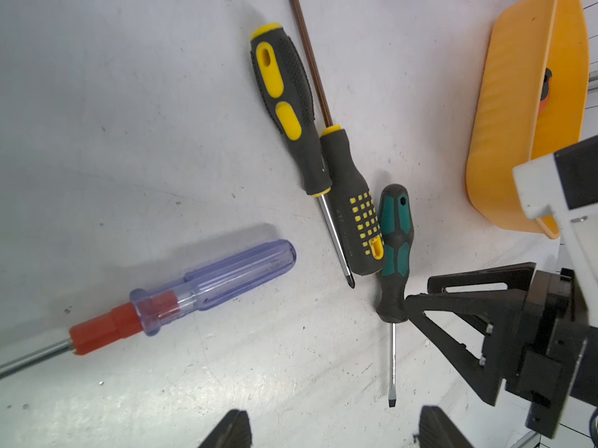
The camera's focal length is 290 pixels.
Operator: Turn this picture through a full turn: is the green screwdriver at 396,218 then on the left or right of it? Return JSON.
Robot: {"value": "right"}
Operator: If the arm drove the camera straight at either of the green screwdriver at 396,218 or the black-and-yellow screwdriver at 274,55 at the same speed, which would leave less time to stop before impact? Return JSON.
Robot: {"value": "the black-and-yellow screwdriver"}
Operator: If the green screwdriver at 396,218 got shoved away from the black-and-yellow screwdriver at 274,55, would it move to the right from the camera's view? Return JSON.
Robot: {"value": "yes"}
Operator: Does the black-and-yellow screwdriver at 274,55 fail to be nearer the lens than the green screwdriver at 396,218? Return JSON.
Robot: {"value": "no"}
